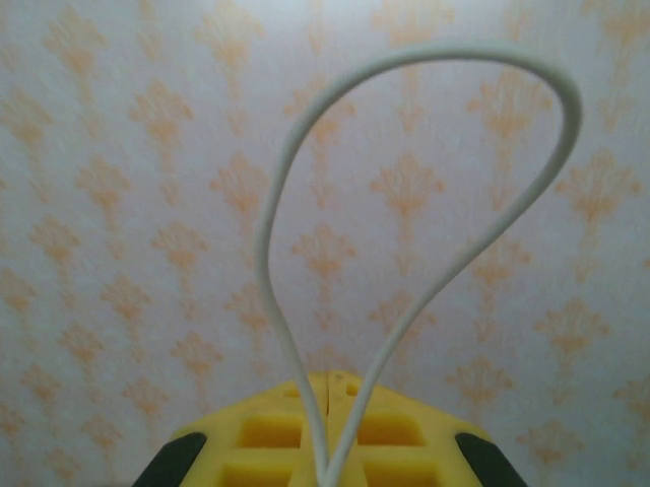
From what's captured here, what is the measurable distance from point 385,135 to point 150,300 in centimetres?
28.8

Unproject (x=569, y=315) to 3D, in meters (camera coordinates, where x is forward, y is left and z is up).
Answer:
(0.332, -0.202, -0.063)

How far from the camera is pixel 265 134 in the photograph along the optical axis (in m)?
0.334

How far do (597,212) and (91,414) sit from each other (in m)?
0.573

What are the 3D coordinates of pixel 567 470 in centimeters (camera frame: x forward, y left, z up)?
(37.8, -22.9, -22.1)

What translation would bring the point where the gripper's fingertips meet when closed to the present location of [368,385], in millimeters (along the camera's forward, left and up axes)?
(-11, -8, 5)

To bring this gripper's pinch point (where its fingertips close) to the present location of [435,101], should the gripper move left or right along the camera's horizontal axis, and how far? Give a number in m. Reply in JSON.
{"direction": "right", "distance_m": 0.081}

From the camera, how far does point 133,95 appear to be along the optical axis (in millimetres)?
346

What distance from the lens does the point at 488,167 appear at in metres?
0.309

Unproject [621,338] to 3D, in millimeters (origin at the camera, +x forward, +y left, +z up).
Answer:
(330, -245, -82)

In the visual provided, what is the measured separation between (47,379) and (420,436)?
558 mm

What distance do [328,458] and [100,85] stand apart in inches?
15.48

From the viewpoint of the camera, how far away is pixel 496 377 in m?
0.363

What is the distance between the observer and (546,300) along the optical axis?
0.332 m

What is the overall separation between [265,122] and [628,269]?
316mm

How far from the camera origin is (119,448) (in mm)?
485

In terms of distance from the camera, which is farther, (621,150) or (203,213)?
(203,213)

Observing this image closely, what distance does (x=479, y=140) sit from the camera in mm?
304

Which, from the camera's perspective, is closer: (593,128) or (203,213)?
(593,128)

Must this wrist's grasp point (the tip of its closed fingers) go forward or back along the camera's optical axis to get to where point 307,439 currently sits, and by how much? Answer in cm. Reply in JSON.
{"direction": "back", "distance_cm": 2.8}

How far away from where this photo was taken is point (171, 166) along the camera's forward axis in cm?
36.0

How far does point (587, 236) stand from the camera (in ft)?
1.019

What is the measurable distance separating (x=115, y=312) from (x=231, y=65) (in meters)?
0.285

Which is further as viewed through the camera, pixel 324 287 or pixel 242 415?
pixel 324 287

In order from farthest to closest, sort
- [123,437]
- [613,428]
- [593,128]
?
[123,437]
[613,428]
[593,128]

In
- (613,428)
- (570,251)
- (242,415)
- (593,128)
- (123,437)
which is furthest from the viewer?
(123,437)

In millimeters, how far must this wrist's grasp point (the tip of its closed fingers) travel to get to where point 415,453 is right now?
37
